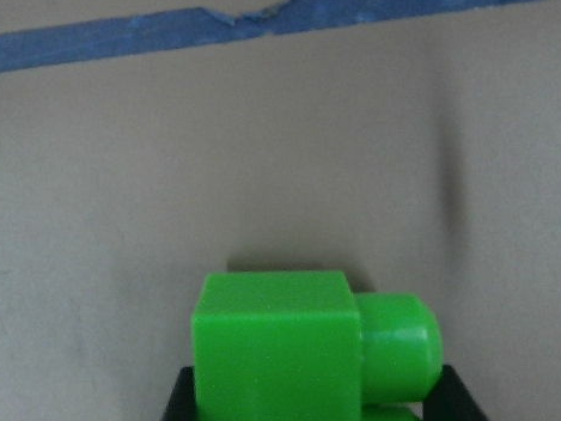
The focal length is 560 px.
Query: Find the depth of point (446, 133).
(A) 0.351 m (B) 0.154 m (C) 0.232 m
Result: (B)
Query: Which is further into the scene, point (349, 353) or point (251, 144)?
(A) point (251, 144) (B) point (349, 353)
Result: (A)
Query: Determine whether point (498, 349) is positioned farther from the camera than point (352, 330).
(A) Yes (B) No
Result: (A)
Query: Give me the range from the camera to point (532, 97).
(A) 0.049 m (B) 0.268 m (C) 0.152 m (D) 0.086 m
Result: (C)
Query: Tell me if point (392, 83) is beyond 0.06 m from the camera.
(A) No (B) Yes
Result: (B)
